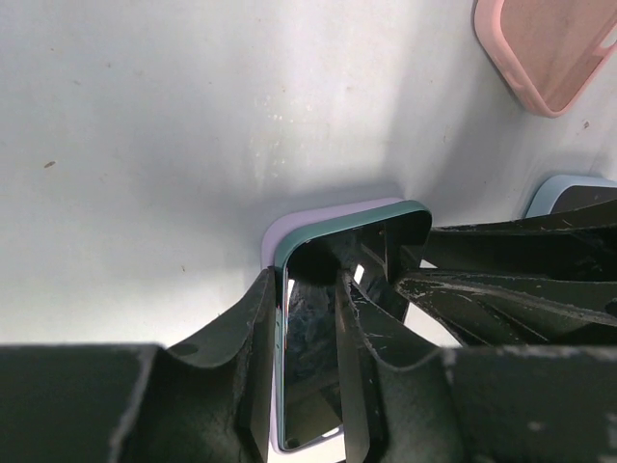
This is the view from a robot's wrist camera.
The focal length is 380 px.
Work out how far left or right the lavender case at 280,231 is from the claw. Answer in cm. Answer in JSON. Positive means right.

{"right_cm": -1.0}

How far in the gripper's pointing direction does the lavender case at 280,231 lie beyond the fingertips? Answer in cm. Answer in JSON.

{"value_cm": 1.2}

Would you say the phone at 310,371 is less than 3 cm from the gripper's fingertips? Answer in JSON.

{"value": false}

